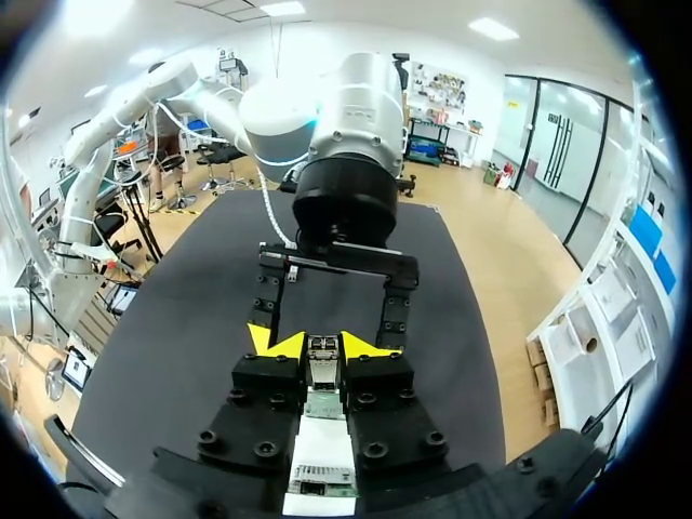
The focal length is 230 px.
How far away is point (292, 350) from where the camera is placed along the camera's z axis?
95 millimetres

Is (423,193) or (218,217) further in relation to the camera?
(423,193)

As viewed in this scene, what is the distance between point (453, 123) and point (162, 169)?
4.472 metres

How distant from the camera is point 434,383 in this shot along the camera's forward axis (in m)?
0.258

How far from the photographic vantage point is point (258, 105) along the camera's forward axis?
0.748 feet

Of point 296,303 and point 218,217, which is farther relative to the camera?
point 218,217

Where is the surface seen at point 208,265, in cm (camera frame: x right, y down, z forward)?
(-25.3, 2.7, 42.0)

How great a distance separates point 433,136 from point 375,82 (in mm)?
4070

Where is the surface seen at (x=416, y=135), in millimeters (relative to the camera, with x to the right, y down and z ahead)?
(1432, -1962, 3300)

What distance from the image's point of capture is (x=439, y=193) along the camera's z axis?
247.2 cm

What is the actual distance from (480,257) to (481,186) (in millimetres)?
1924

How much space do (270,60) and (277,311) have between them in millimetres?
4093

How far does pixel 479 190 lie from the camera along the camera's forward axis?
2687mm

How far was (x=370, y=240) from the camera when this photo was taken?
165 mm

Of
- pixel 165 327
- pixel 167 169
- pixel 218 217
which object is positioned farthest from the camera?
pixel 167 169

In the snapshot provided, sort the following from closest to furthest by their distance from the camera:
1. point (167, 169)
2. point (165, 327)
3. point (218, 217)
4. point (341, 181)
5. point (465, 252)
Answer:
point (341, 181)
point (165, 327)
point (218, 217)
point (465, 252)
point (167, 169)

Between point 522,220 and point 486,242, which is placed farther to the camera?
point 522,220

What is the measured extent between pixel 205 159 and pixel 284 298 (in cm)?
228.9

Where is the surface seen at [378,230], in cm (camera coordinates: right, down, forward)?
(3.1, -1.4, 14.9)

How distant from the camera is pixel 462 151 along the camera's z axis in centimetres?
349.1

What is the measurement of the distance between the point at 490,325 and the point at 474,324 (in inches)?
44.82

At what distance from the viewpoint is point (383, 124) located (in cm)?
18.2

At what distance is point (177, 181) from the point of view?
222.5 centimetres
